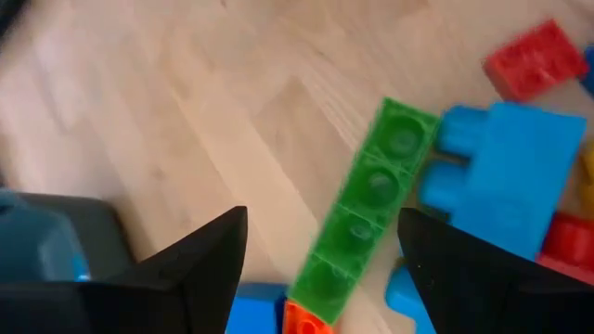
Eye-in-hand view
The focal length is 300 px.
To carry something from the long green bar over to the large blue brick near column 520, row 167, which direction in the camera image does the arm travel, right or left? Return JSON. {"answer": "right"}
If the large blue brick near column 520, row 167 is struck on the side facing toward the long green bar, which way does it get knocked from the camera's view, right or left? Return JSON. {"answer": "right"}
